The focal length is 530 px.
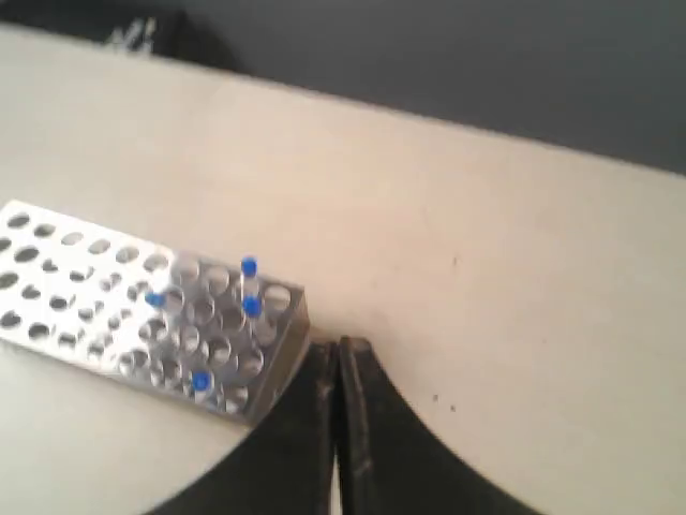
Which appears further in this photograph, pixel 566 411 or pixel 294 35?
pixel 294 35

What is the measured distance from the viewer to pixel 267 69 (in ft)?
3.79

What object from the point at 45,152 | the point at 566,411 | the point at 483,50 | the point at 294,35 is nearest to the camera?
the point at 566,411

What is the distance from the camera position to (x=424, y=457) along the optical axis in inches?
2.85

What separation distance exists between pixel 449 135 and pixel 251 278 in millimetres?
320

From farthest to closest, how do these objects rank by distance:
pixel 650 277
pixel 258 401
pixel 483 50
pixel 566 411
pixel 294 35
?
1. pixel 294 35
2. pixel 483 50
3. pixel 650 277
4. pixel 566 411
5. pixel 258 401

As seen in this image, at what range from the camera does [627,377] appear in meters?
0.46

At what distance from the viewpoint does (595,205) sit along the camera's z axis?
0.55m

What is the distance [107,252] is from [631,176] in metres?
0.53

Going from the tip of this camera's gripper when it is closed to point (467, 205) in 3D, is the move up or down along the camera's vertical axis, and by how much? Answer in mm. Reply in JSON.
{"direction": "up", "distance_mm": 65}

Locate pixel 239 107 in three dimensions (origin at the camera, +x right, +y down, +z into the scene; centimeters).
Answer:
(-12.3, -15.6, 64.0)

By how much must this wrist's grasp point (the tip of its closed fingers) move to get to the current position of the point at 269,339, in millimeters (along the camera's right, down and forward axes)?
(-53, 45, 276)

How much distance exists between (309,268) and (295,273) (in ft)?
0.05

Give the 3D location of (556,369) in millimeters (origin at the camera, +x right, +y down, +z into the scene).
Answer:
(188, 116, 464)

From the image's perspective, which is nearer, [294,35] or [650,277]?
[650,277]

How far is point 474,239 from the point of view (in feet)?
1.75

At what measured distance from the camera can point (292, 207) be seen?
0.56m

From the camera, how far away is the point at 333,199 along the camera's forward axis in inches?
22.30

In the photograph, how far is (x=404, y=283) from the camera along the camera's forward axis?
1.675 ft

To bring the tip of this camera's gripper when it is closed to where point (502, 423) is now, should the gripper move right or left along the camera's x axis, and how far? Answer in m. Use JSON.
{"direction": "right", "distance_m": 0.134}

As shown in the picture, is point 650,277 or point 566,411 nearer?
point 566,411

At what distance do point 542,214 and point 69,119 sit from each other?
1.823ft

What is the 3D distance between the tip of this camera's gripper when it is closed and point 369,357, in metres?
0.02

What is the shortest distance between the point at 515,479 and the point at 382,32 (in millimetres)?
765

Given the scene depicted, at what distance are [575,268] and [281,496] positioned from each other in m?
0.51

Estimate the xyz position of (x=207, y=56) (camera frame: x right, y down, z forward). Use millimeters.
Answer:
(-304, -408, 1204)

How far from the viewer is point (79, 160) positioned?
23.91 inches
